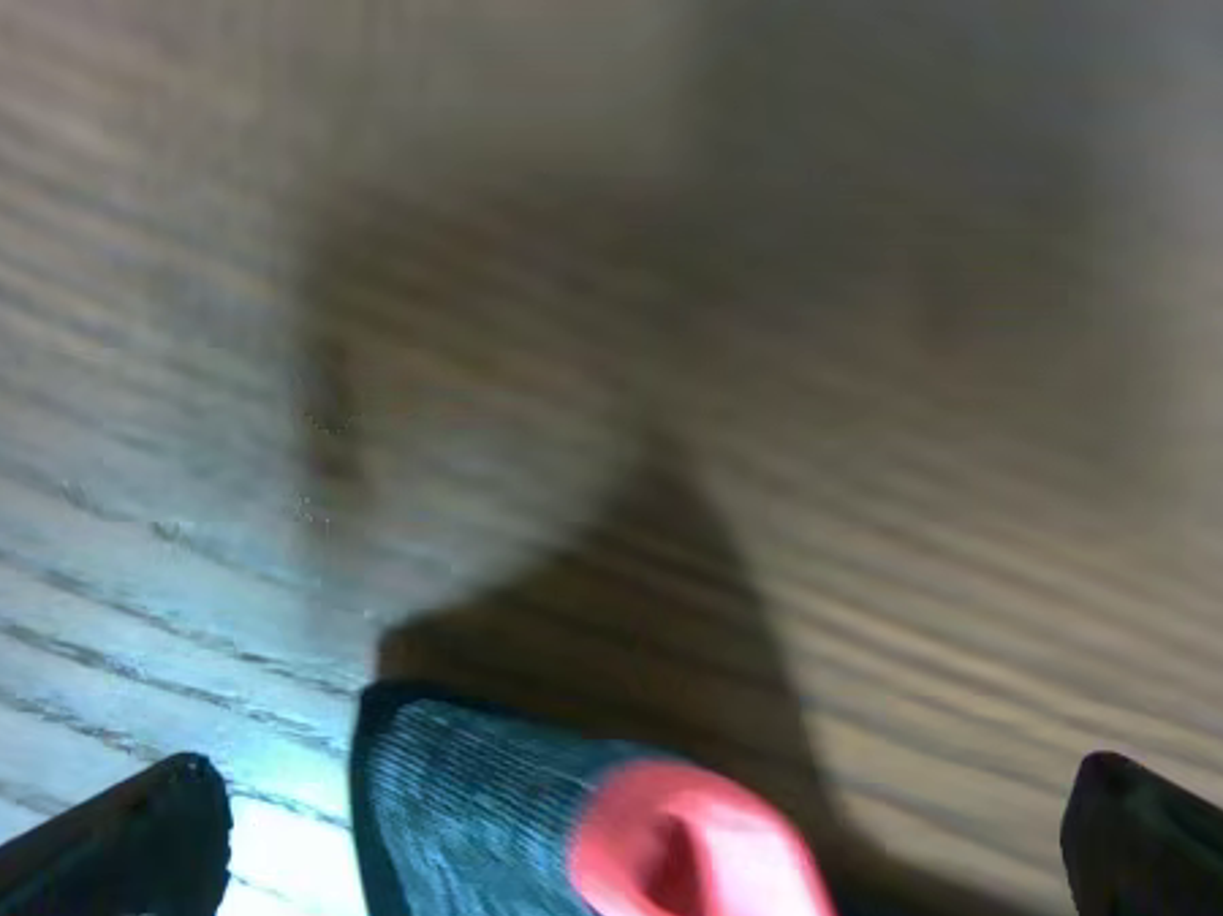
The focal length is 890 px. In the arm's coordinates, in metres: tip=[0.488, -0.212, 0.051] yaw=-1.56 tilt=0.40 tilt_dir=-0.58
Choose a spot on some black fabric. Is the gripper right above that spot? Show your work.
Black fabric: pixel (476, 778)
Where the gripper would land: (591, 737)
Gap right in the image ~ -0.014 m
Gap up in the image ~ -0.009 m
Image right, in the arm's axes = (cos(yaw), sin(yaw)) = (cos(-1.56), sin(-1.56)) = (0.011, -1.000)
Image up, in the arm's axes = (-sin(yaw), cos(yaw)) = (1.000, 0.011)
Move = gap right * image right + gap up * image up = -0.014 * (0.011, -1.000) + (-0.009) * (1.000, 0.011) = (-0.009, 0.014) m
Goal = tip + move = (0.488, -0.212) + (-0.009, 0.014) = (0.479, -0.198) m
Length of the move = sqrt((-0.009)**2 + 0.014**2) = 0.017 m
Lined up (within 0.02 m)? 0.017 < 0.02, so yes
